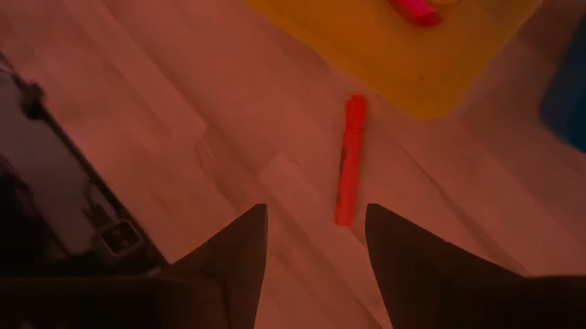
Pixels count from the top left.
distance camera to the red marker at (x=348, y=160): 26.9 centimeters
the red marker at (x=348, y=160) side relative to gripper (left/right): Right
